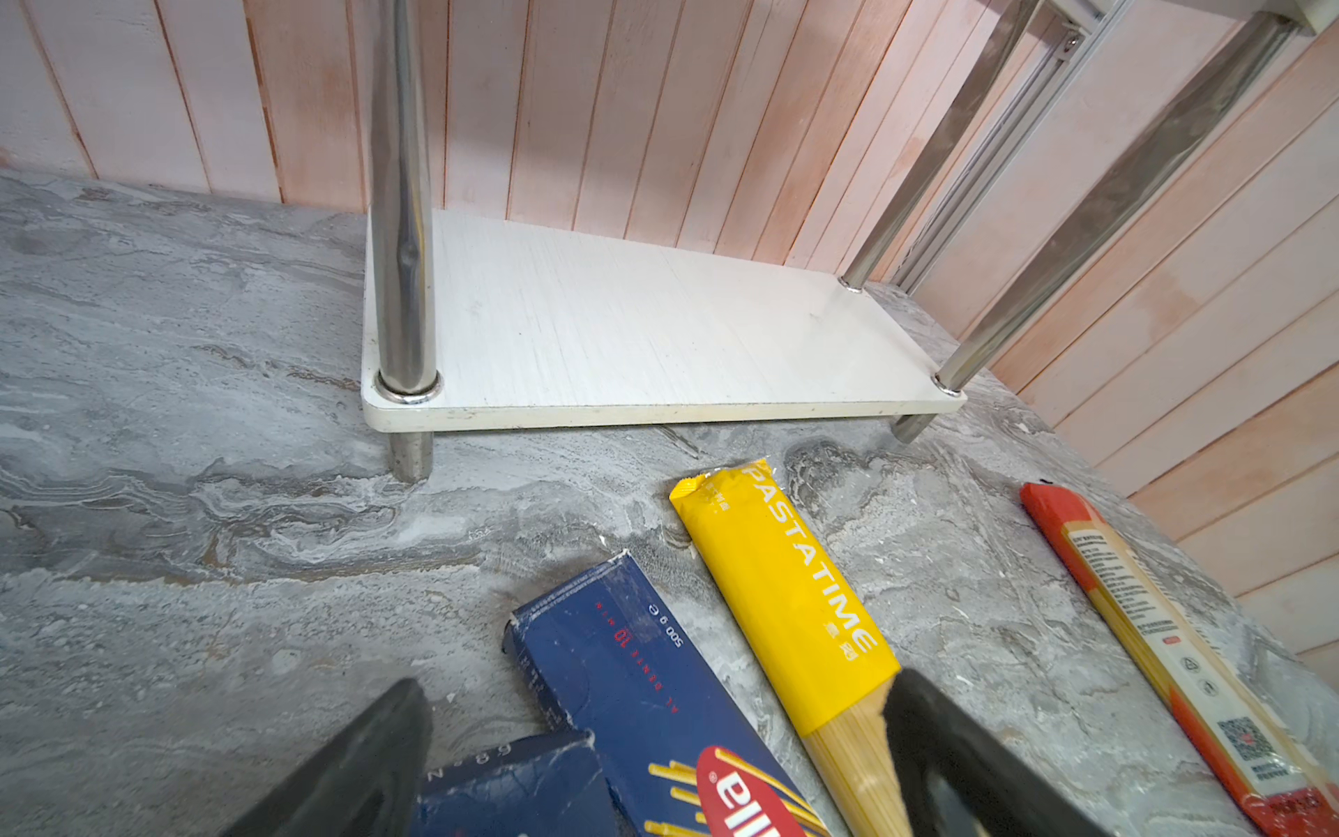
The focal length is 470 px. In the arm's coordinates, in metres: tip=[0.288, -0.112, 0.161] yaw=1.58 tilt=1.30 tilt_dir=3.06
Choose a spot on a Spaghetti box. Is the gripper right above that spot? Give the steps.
Spaghetti box: at (621, 678)
Spot straight below the gripper: (573, 804)
Gap right in the picture ≈ 0.020 m
Gap up in the picture ≈ 0.049 m
Picture right, in the arm's axes = (cos(yaw), sin(yaw)) = (cos(1.58), sin(1.58)) = (-0.009, 1.000)
Picture up, in the arm's axes = (-sin(yaw), cos(yaw)) = (-1.000, -0.009)
Move = gap right * picture right + gap up * picture up = 0.020 * (-0.009, 1.000) + 0.049 * (-1.000, -0.009) = (-0.049, 0.020) m
Target = tip + move = (0.288, -0.112) + (-0.049, 0.020) = (0.239, -0.092) m
Distance to move = sqrt((-0.049)^2 + 0.020^2) = 0.053 m
Lined up (within 0.02 m)? 0.053 >= 0.02, so no
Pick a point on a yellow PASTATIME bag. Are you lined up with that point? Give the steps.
Yellow PASTATIME bag: at (811, 632)
Spot straight below the gripper: (573, 804)
Gap right in the picture ≈ 0.134 m
Gap up in the picture ≈ 0.088 m
Picture right, in the arm's axes = (cos(yaw), sin(yaw)) = (cos(1.58), sin(1.58)) = (-0.009, 1.000)
Picture up, in the arm's axes = (-sin(yaw), cos(yaw)) = (-1.000, -0.009)
Move = gap right * picture right + gap up * picture up = 0.134 * (-0.009, 1.000) + 0.088 * (-1.000, -0.009) = (-0.089, 0.133) m
Target = tip + move = (0.288, -0.112) + (-0.089, 0.133) = (0.199, 0.021) m
Distance to move = sqrt((-0.089)^2 + 0.133^2) = 0.160 m
Lined up (within 0.02 m)? 0.160 >= 0.02, so no
